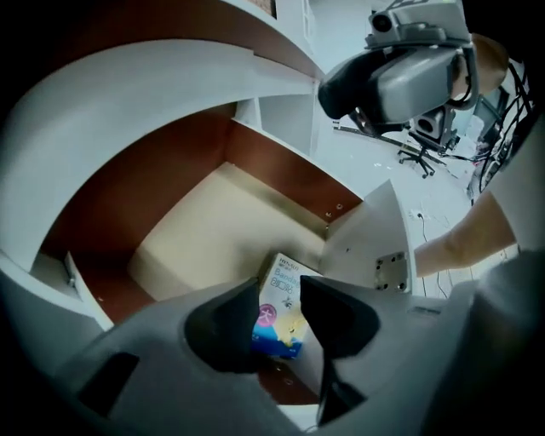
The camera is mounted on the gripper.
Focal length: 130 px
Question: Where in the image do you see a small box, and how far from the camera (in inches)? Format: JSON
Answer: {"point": [283, 291], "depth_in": 7}

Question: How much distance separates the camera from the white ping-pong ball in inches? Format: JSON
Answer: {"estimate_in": null}

